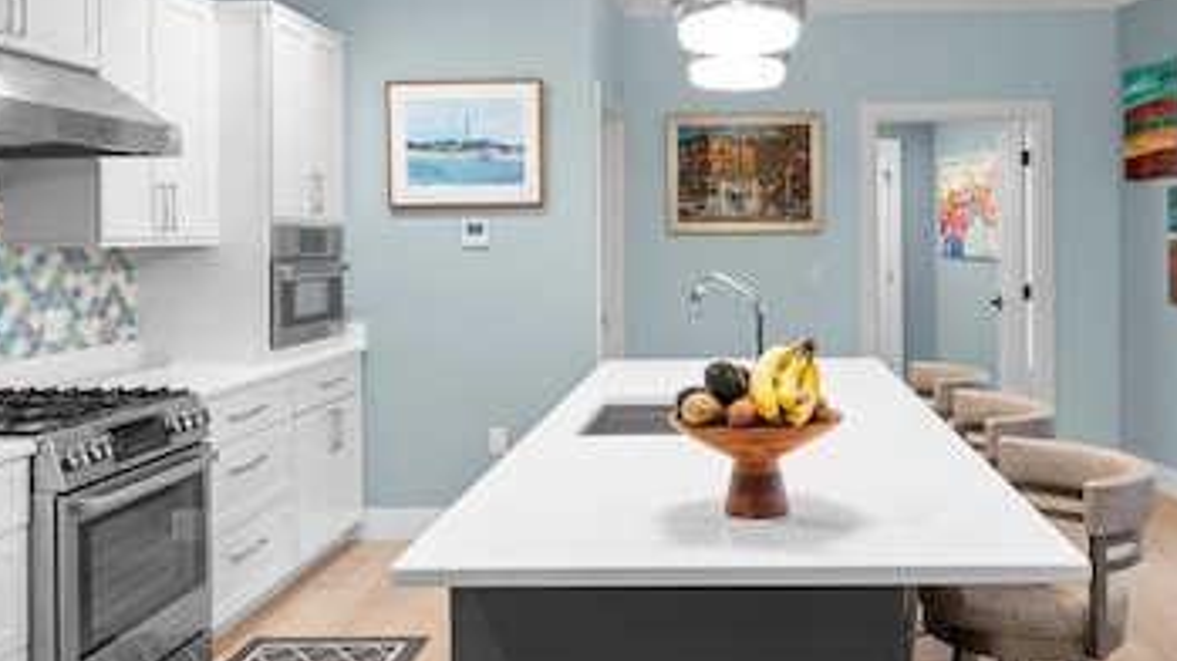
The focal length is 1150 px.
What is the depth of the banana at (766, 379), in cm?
173.7
